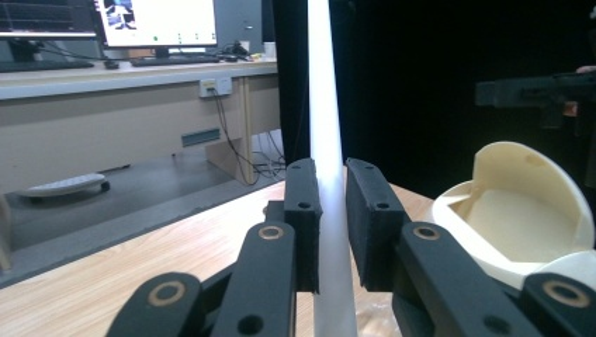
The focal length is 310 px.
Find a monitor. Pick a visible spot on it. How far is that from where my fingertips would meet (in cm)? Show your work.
Where the fingertips would meet: pixel (324, 188), depth ≈ 11.4 cm
Monitor: pixel (162, 25), depth ≈ 161.2 cm
Forward = object depth - fingertip depth = 161.2 - 11.4 = 149.8 cm
Right of the fingertips ≈ -73.3 cm
Down from the fingertips ≈ -76.8 cm
Total distance = sqrt(forward^2 + right^2 + down^2) = sqrt(149.8^2 + (-73.3)^2 + (-76.8)^2) = 183.6 cm
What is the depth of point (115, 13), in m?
1.47
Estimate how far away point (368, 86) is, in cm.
139.7
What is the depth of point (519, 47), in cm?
90.3
